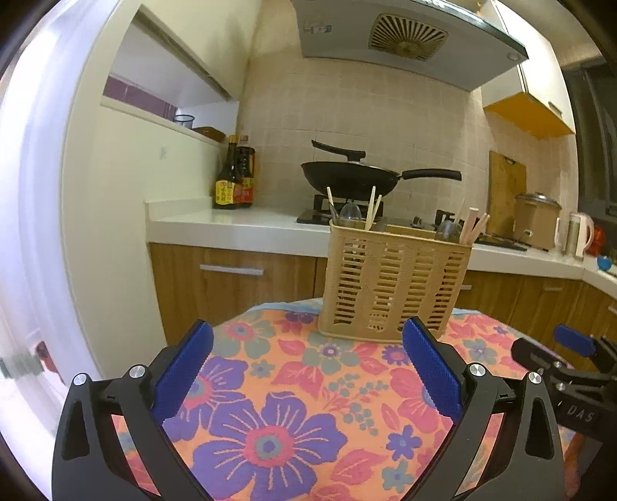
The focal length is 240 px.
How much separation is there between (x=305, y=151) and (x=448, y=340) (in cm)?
91.1

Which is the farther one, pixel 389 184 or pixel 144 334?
pixel 389 184

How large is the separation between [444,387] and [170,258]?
0.554 m

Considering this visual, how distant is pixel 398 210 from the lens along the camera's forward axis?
3.298ft

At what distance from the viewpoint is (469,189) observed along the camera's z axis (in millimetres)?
954

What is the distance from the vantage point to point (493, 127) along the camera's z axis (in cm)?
85.1

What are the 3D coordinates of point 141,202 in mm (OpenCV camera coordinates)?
(-375, -119, 427)

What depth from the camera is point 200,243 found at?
1.501 feet

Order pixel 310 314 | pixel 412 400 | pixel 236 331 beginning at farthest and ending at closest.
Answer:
pixel 310 314
pixel 236 331
pixel 412 400

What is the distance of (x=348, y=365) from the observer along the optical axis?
9.69 inches

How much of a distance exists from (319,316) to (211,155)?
710 mm

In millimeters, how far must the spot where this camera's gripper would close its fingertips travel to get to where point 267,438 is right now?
118

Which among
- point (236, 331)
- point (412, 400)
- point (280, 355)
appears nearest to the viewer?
point (412, 400)

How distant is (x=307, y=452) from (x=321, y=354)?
0.430ft

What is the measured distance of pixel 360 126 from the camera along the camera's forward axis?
36.16 inches

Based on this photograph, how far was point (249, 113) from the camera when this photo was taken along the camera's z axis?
0.918 m

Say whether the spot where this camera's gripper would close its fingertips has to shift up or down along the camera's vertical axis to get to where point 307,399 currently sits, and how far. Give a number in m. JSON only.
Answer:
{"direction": "down", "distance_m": 0.101}

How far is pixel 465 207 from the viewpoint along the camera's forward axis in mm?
979

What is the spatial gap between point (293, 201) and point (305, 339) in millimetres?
804

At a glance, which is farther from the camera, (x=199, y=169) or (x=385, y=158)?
(x=385, y=158)

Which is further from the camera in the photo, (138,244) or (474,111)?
(474,111)

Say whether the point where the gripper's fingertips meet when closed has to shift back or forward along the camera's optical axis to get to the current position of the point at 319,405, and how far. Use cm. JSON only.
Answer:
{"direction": "forward", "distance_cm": 5.7}

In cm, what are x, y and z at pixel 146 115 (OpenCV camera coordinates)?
(-36.2, -31.4, 36.6)

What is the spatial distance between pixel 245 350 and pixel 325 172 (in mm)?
517

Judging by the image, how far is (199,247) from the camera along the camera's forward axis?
0.466m

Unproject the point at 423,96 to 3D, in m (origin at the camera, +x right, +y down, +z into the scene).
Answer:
(0.552, -0.766, 0.853)

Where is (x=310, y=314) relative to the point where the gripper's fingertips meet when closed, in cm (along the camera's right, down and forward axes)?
(0.3, 5.4, 21.9)
